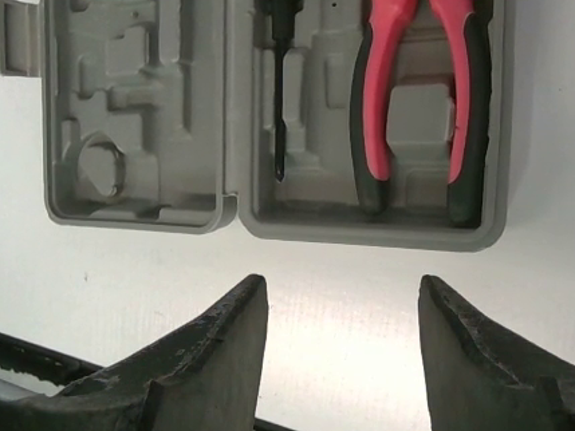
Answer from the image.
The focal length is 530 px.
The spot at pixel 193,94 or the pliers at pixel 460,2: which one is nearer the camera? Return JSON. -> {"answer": "pliers at pixel 460,2"}
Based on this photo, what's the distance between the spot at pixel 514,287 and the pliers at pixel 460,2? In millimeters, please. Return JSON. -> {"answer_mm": 119}
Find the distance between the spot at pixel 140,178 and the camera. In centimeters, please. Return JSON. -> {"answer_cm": 30}
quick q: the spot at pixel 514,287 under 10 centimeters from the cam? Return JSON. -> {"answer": false}
